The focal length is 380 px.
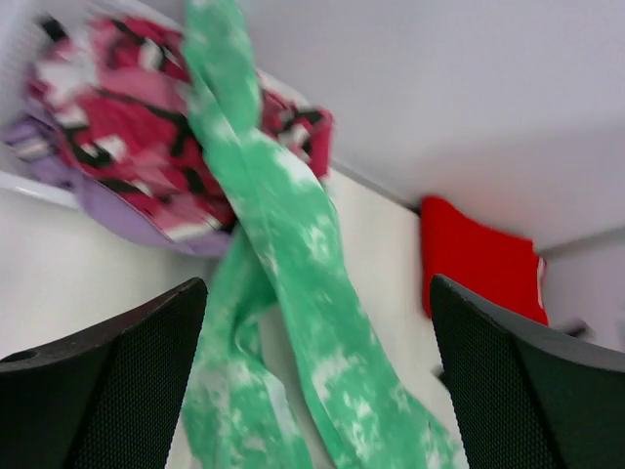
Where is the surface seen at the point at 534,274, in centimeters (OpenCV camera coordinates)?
(51.3, 9.0, 89.9)

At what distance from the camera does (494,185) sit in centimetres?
74.8

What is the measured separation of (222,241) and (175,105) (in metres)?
0.14

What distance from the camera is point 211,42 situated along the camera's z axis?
37.0 centimetres

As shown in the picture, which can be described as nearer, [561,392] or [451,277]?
[561,392]

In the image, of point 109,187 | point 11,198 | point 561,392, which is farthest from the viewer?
point 11,198

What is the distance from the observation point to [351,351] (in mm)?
465

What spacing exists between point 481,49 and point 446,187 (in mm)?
317

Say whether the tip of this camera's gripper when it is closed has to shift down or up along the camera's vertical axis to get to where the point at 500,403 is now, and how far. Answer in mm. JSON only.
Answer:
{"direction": "down", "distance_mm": 21}

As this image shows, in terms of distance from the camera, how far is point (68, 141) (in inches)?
13.05

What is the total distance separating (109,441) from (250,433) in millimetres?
387

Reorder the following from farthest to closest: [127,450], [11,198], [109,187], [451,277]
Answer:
[451,277], [11,198], [109,187], [127,450]

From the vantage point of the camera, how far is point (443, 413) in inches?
26.19

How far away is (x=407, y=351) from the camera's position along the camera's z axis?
0.66 m

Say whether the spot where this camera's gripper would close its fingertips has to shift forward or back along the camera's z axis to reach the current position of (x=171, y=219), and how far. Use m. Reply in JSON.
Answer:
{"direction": "forward", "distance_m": 0.192}

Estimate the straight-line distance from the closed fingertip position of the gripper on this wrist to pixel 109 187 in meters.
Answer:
0.26

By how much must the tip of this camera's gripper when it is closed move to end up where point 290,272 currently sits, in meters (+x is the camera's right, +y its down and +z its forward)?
(-0.026, 0.017, 0.233)

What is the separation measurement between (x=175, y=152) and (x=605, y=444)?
0.36 meters

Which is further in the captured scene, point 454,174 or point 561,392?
point 454,174

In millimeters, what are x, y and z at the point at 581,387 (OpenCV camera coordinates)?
(43, 25, 62)

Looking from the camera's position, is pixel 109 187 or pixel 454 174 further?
pixel 454 174

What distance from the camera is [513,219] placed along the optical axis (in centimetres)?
85.6

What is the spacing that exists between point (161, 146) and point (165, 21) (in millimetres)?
211

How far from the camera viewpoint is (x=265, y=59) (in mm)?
530

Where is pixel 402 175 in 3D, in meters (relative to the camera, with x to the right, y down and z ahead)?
(0.165, -0.118, 0.746)

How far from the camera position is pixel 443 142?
64.9cm

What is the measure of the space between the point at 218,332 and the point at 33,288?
0.19 metres
